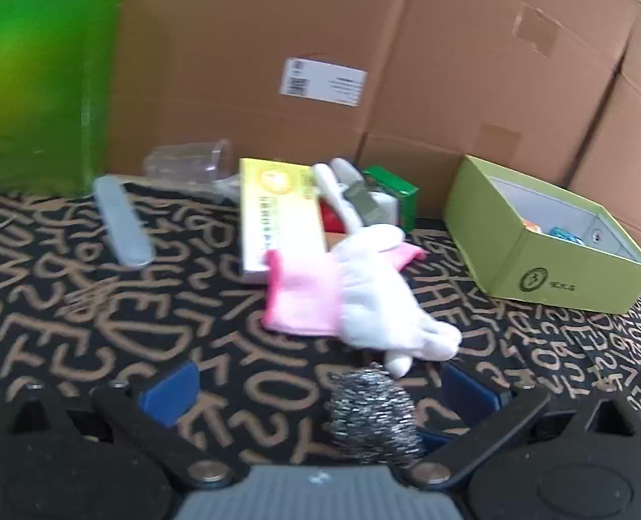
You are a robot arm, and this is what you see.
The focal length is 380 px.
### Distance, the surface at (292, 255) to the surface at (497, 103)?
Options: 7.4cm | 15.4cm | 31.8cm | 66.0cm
31.8cm

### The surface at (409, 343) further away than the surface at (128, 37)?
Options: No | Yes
No

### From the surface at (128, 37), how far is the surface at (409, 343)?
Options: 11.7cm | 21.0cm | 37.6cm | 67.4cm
37.6cm

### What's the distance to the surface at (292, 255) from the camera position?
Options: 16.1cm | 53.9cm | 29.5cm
29.5cm

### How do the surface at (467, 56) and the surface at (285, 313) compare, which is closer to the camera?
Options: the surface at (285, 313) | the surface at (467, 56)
the surface at (285, 313)

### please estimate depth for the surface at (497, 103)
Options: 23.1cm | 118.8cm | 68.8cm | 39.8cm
39.8cm

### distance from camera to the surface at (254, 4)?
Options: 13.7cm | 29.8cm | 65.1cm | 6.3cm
29.8cm

